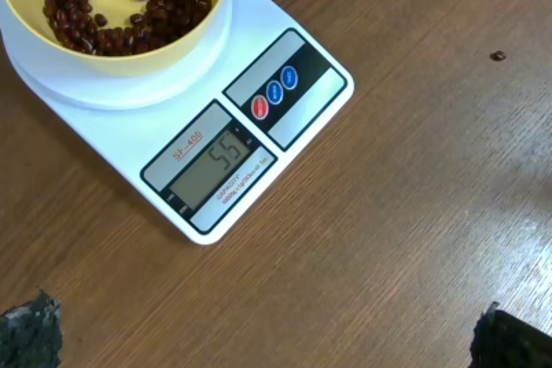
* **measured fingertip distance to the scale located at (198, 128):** 8 in
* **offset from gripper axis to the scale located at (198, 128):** left: 2 in, then down: 1 in
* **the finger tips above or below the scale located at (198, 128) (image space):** below
